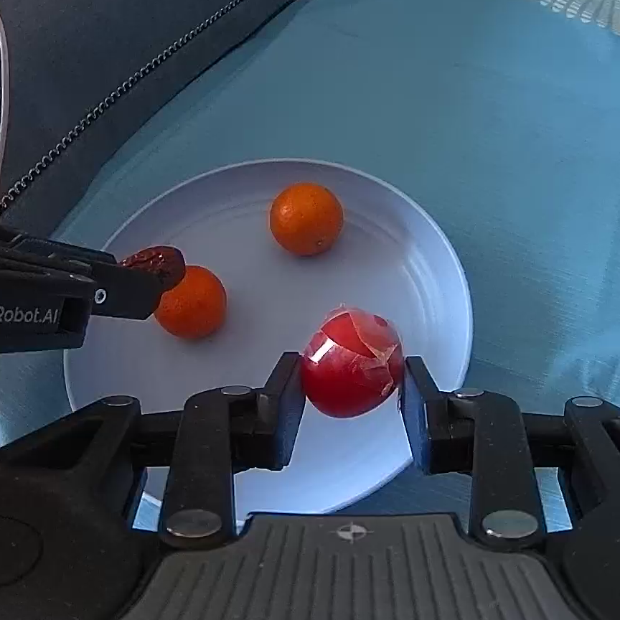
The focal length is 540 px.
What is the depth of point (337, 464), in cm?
21.7
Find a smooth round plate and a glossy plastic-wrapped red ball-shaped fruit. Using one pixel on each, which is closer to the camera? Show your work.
Smooth round plate: at (430, 265), depth ~ 26.6 cm
Glossy plastic-wrapped red ball-shaped fruit: at (351, 362), depth ~ 12.6 cm
Comparison: 12.6 < 26.6
Closer to the camera: glossy plastic-wrapped red ball-shaped fruit
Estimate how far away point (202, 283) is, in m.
0.26
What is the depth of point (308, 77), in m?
0.38
